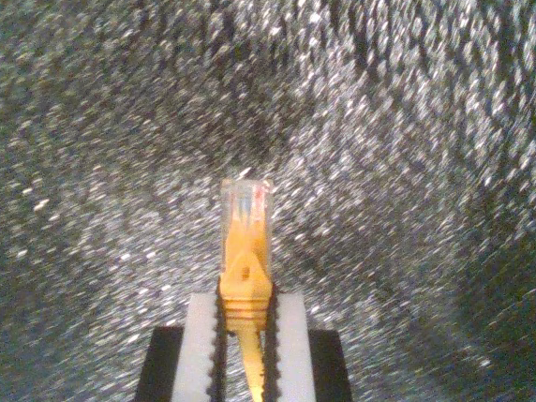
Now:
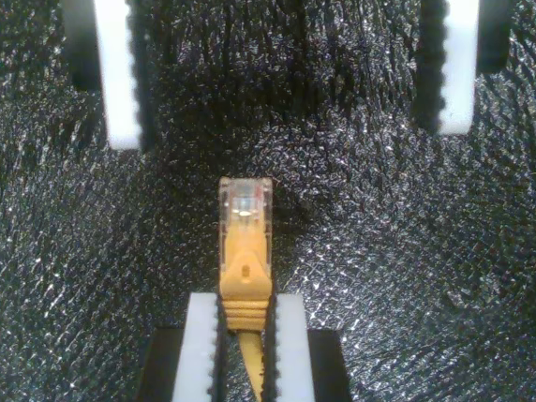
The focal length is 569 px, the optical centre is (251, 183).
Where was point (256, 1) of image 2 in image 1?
out of view
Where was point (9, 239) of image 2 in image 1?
out of view
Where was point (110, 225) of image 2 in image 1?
out of view
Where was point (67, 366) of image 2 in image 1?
out of view
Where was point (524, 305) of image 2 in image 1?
[398, 341]
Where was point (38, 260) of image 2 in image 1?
out of view
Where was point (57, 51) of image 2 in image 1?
out of view
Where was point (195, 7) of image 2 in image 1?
out of view
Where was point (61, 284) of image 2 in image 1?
out of view
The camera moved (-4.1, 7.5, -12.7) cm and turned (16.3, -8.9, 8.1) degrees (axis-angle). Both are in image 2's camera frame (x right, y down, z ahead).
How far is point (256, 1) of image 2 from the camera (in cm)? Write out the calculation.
Match in image 1: out of view, so can't triangulate
Depth ≈ 40.8 cm
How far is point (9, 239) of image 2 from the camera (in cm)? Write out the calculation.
Match in image 1: out of view, so can't triangulate
Depth ≈ 41.2 cm
